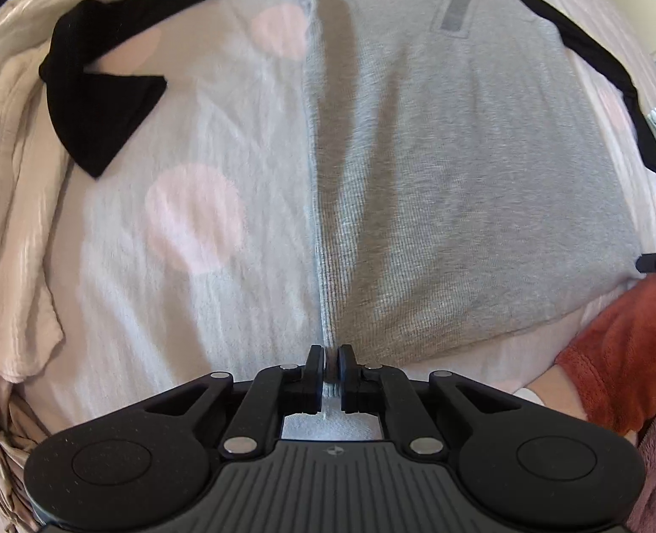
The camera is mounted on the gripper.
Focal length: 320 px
**Which is at a greater distance from the camera, the grey ribbed shirt at [460, 185] or the bed sheet at [184, 249]?**
grey ribbed shirt

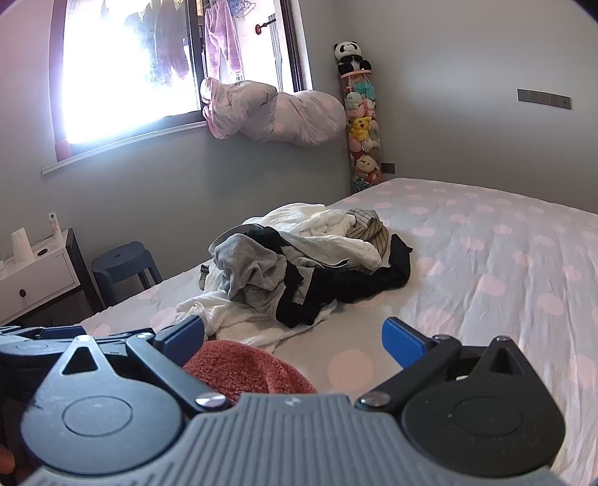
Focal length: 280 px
**Which is at a greater distance from the camera, the bed at [486, 262] or the spot at [207, 20]?**
spot at [207, 20]

